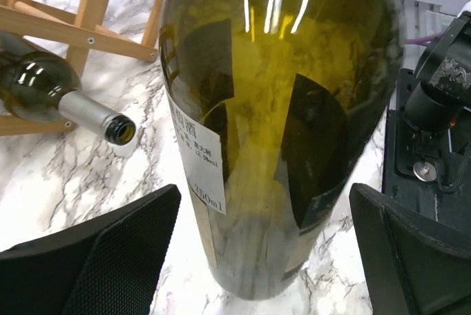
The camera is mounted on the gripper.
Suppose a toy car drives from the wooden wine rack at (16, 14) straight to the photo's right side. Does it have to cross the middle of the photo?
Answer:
yes
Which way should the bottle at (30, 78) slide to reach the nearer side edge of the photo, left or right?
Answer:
left
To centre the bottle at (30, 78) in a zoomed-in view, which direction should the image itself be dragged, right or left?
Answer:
right
